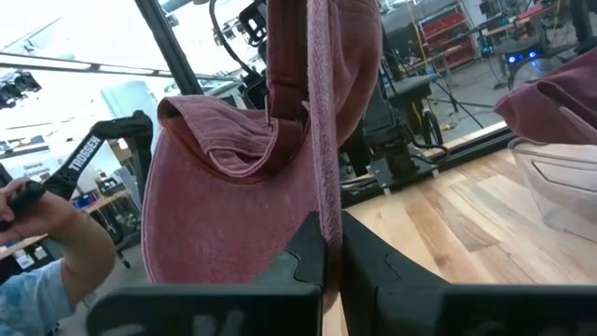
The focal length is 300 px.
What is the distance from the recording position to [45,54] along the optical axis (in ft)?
11.03

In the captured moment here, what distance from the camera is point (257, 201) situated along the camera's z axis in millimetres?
159

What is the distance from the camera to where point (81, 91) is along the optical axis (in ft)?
12.08

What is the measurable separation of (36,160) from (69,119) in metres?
0.62

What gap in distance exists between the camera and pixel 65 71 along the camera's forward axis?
3450 mm

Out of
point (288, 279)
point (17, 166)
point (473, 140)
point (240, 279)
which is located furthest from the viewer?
point (17, 166)

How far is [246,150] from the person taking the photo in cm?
17.2

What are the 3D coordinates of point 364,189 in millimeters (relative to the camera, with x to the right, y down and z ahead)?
(147, 47, 687)

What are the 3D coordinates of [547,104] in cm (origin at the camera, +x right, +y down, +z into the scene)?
(28.4, -7.5, 34.2)

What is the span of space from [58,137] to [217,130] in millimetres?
4592

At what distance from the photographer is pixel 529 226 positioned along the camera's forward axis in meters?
0.38

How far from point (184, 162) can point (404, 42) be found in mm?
4401

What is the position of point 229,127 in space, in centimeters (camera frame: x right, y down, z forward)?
(-4.1, -2.5, 17.8)

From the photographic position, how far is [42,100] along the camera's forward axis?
3.59 meters

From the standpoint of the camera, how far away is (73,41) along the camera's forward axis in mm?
3412

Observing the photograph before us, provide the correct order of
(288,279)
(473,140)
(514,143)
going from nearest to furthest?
(288,279), (514,143), (473,140)

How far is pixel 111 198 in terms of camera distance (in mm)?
3493

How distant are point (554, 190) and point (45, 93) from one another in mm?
4746

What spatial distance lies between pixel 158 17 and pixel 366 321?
0.73 metres

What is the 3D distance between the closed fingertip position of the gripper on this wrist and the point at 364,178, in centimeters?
67.7

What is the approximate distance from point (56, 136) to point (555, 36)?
6.03 meters

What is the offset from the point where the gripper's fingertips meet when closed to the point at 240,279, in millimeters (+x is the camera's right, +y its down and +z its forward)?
(-40, 35, 39)

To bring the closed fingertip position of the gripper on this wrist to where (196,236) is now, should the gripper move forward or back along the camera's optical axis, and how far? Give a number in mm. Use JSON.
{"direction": "forward", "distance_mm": 55}

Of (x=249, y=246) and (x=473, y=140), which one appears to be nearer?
(x=249, y=246)

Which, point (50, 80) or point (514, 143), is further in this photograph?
point (50, 80)

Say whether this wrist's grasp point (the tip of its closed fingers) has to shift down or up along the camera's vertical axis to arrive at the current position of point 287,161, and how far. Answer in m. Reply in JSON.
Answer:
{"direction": "up", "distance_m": 0.023}

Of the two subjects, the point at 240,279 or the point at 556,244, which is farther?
the point at 556,244
